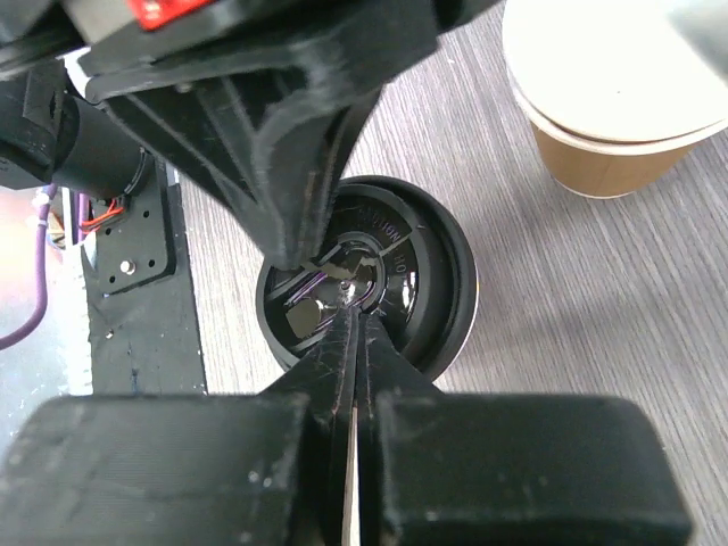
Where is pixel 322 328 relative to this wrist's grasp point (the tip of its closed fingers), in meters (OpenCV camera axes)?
(-0.013, 0.002, 0.013)

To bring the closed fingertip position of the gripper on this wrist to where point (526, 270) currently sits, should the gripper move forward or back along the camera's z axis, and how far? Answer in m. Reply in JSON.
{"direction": "forward", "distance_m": 0.090}

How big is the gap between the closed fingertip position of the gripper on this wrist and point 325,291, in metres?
0.023

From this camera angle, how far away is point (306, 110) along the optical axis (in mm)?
64

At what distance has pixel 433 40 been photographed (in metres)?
0.063

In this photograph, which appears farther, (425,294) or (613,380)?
(613,380)

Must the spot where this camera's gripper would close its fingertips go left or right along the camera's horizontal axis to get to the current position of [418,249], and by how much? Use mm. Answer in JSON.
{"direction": "right", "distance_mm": 20}

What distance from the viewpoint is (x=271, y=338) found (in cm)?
16.2

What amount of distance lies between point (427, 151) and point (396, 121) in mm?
31

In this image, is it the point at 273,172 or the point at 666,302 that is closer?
the point at 273,172

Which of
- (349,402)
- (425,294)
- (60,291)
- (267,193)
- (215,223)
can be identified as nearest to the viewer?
(349,402)

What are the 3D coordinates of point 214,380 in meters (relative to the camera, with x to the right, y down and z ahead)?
(-0.102, 0.073, 0.301)

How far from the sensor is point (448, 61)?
0.277m

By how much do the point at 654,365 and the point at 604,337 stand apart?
0.025m

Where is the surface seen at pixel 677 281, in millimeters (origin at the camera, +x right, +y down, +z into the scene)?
(151, 4, 213)

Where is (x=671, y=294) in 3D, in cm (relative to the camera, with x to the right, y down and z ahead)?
(14.8, 1.0, 21.3)

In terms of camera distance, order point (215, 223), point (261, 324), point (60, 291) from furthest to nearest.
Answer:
point (60, 291) → point (215, 223) → point (261, 324)

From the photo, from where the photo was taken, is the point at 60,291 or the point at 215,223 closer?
the point at 215,223

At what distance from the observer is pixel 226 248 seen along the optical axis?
31.6 centimetres

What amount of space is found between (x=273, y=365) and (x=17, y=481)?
26.2cm

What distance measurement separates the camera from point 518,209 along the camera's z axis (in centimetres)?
24.7

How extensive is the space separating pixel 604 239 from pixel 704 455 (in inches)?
4.25

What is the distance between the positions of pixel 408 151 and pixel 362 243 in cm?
13.5

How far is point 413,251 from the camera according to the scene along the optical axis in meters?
0.151

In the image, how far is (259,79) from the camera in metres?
0.081

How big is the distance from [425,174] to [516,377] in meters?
0.127

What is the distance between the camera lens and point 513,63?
151mm
